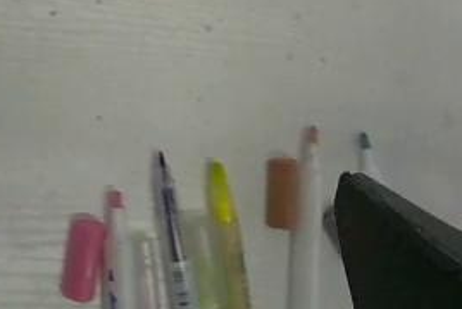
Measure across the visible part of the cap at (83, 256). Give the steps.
True size ≈ 3.4 cm
Endpoints: (77, 300), (89, 215)
Size in pixels = √((89 - 77)² + (300 - 215)²) = 86 px
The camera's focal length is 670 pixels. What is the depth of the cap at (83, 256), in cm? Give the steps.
Depth = focal length · true size / size in pixels = 670 · 3.4 / 86 = 26.5 cm
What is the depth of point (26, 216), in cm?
26.1
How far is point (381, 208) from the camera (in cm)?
12.3
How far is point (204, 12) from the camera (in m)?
0.288
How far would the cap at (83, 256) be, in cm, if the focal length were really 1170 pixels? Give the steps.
Depth = focal length · true size / size in pixels = 1170 · 3.4 / 86 = 46.3 cm
